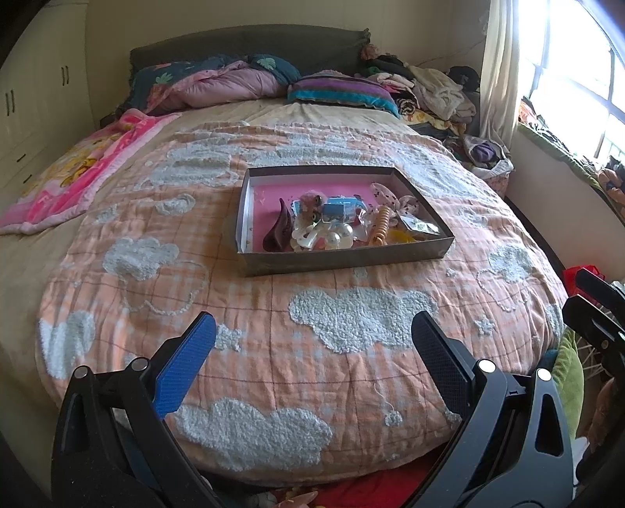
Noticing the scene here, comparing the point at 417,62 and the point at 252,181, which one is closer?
the point at 252,181

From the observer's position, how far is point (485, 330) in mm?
247

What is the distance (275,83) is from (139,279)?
1.295 m

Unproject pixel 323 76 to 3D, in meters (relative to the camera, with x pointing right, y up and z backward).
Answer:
(0.063, 0.960, -1.094)

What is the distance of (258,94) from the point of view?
1.137 m

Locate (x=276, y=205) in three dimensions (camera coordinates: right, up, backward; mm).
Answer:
(-60, 73, -397)

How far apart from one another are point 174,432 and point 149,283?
18.6cm

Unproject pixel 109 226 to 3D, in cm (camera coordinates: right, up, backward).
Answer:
(-38.0, 4.2, -33.2)

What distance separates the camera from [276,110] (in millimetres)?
944

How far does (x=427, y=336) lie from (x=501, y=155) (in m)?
1.799

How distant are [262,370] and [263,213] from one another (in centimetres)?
24.5

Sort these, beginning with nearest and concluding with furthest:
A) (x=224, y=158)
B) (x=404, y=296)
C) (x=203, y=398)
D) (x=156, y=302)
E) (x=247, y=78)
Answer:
(x=203, y=398)
(x=156, y=302)
(x=404, y=296)
(x=224, y=158)
(x=247, y=78)

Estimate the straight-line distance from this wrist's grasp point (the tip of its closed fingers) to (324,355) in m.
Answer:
0.122

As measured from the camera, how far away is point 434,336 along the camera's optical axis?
87 millimetres

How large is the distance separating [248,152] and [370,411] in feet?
1.900

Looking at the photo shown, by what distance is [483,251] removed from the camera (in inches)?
13.89

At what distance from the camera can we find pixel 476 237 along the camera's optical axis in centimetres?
37.5

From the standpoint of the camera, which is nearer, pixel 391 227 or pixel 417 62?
pixel 391 227

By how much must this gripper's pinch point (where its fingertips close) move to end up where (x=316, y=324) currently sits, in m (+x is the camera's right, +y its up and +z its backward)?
(0.005, -0.046, -0.122)

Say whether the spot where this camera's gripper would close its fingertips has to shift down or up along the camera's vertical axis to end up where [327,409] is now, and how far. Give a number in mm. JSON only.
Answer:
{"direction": "down", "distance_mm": 117}

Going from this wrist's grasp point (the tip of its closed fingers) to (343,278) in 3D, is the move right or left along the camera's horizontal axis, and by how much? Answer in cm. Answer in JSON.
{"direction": "right", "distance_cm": 4.0}

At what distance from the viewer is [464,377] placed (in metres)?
0.061

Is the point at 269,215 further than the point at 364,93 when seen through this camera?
No

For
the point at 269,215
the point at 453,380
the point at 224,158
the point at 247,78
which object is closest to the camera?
the point at 453,380

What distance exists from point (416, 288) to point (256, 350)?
213 millimetres

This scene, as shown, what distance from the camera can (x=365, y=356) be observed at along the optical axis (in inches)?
9.01

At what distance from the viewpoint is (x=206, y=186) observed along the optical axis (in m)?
0.431
